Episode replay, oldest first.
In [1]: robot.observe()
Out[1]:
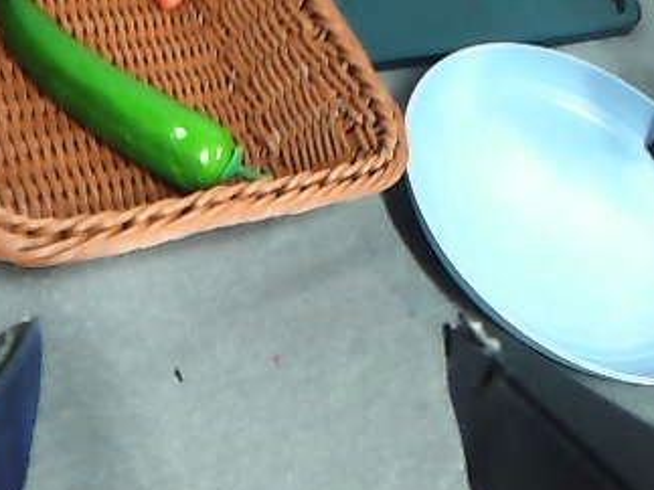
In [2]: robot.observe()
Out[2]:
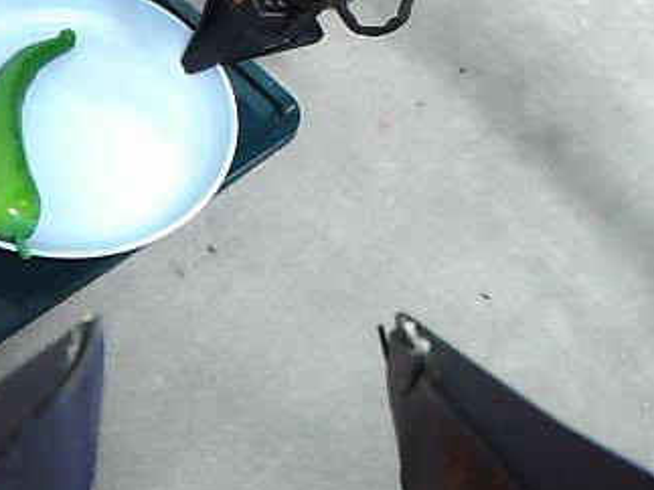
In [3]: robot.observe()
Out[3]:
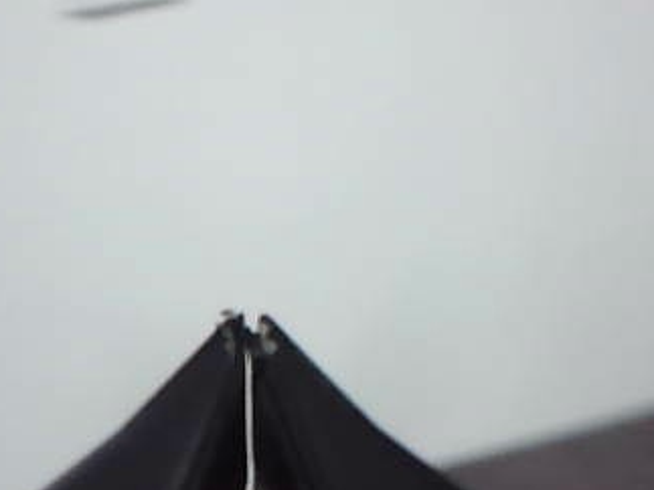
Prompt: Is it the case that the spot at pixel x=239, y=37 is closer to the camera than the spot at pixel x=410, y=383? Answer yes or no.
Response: Yes

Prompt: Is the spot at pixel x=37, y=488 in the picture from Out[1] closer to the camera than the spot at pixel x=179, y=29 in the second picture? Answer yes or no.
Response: Yes

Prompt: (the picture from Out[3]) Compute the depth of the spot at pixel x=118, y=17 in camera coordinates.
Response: Approximately 71.8 cm

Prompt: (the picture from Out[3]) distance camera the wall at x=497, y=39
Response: Approximately 80.5 cm

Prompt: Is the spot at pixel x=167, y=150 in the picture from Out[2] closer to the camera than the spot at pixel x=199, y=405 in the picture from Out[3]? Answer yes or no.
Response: No

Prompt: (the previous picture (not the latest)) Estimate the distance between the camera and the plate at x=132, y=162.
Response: Approximately 54.0 cm

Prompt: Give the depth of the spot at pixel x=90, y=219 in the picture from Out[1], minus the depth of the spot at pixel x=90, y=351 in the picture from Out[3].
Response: -46.5 cm

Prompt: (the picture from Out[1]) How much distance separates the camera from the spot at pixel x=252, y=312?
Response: Approximately 38.2 cm

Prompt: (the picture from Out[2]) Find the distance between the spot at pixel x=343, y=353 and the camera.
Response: Approximately 51.0 cm

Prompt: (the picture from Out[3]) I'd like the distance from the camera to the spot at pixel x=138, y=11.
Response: Approximately 72.1 cm

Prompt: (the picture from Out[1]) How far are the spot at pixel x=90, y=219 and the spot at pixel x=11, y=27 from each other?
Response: Approximately 12.6 cm

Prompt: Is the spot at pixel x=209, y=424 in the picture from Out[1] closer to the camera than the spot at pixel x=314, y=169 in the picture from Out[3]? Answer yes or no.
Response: Yes

